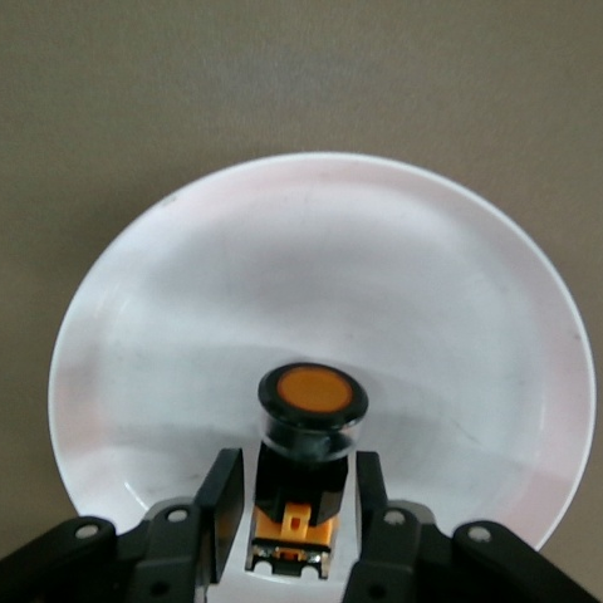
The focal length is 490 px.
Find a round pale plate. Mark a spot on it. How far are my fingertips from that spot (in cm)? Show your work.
Where the fingertips would meet: pixel (301, 480), depth ~ 16.4 cm
Round pale plate: pixel (368, 266), depth ~ 16.4 cm
Ahead = object depth - fingertip depth = 16.4 - 16.4 = 0.0 cm
Right of the fingertips ~ 2.3 cm
Down from the fingertips ~ -7.2 cm
Straight-line distance = sqrt(ahead**2 + right**2 + down**2) = sqrt(0.0**2 + 2.3**2 + (-7.2)**2) = 7.6 cm
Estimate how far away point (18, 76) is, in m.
0.15
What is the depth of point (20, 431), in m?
0.18
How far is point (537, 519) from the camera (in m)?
0.18
